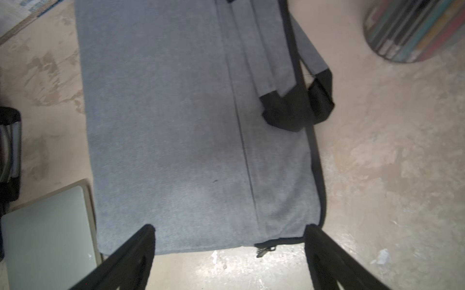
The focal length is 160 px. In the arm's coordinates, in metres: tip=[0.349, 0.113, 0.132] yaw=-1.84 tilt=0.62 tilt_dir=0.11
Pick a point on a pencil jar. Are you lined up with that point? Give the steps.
Pencil jar: pixel (410, 28)
Spot straight below the gripper: (250, 203)
Error right in the picture ≈ 0.145 m
Error up in the picture ≈ 0.153 m
Picture right, in the arm's axes = (cos(yaw), sin(yaw)) = (cos(-1.84), sin(-1.84)) = (-0.266, -0.964)
Picture up, in the arm's axes = (-sin(yaw), cos(yaw)) = (0.964, -0.266)
Move = error right × picture right + error up × picture up = 0.145 × (-0.266, -0.964) + 0.153 × (0.964, -0.266) = (0.109, -0.180) m
New position = tip + move = (0.349, 0.113) + (0.109, -0.180) = (0.458, -0.067) m
Distance to move = √(0.109² + (-0.180)²) = 0.210 m
Lined up (within 0.02 m)? 0.210 ≥ 0.02, so no
